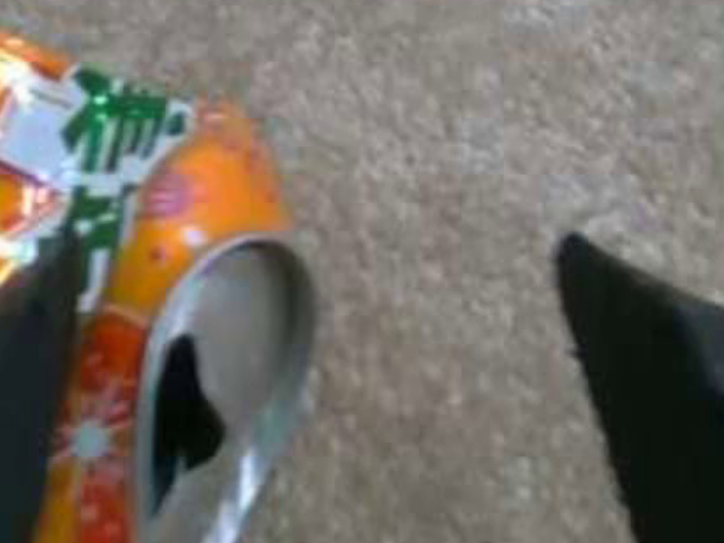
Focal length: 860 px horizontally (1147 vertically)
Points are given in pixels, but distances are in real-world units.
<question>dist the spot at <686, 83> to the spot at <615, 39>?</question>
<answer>21 millimeters</answer>
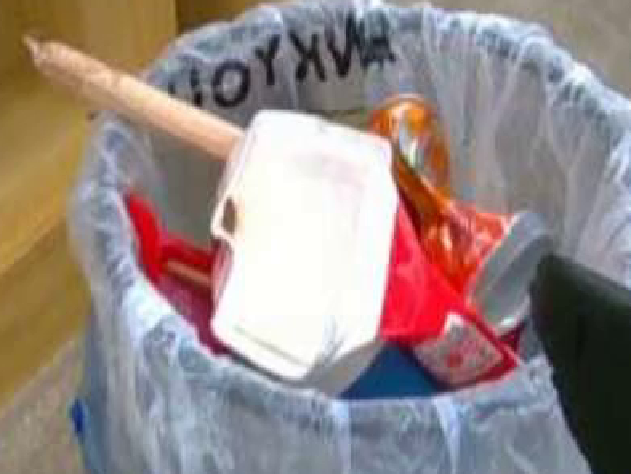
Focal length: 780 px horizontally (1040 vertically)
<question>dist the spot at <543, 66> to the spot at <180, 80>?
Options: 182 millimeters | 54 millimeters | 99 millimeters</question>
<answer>182 millimeters</answer>
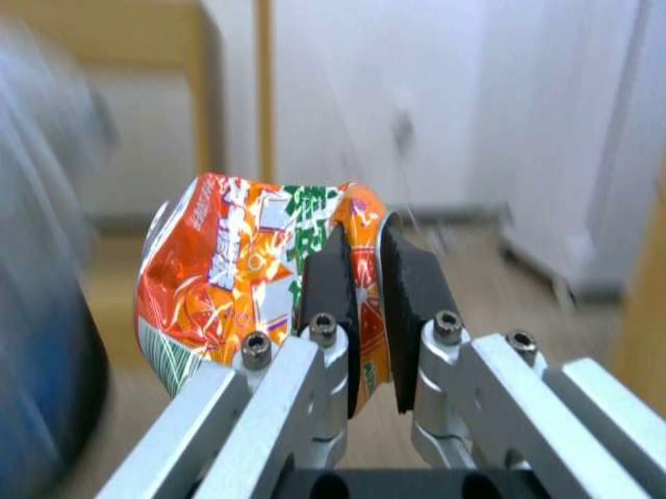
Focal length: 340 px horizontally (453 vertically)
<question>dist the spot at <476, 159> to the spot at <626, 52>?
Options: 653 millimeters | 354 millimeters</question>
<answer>653 millimeters</answer>
